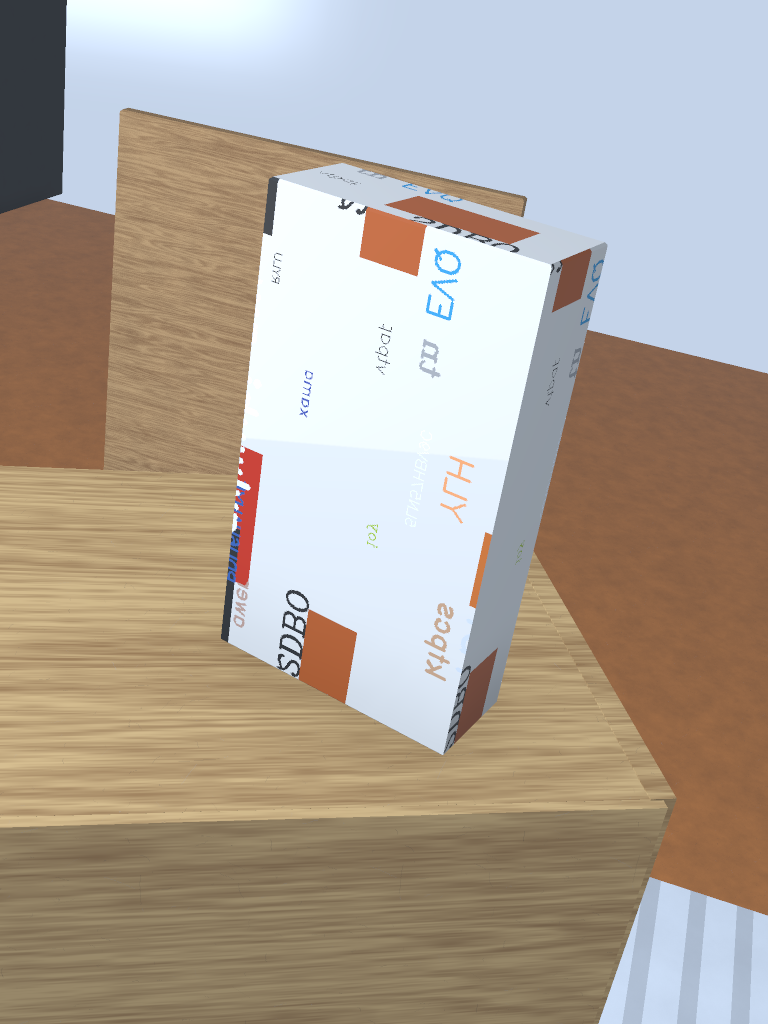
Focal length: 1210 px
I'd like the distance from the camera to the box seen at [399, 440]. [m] 0.35 m
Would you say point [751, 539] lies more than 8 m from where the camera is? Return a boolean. false
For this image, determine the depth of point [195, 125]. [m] 2.38 m
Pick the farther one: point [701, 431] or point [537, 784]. point [701, 431]
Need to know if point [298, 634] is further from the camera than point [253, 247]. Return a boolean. false
